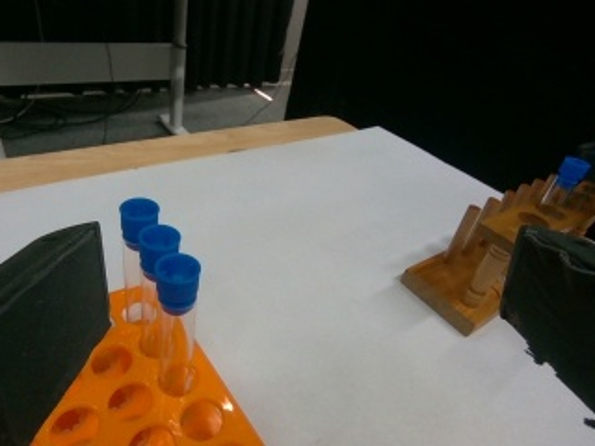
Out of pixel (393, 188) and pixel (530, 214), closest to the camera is pixel (530, 214).
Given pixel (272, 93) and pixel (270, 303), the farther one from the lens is pixel (272, 93).
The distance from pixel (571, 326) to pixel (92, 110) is 216.1 centimeters.
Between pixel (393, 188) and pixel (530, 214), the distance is 19.3 centimeters.
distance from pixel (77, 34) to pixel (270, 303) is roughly 195.2 centimeters
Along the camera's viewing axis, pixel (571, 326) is 7.2 centimeters out.
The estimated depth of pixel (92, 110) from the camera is 187.9 centimeters.
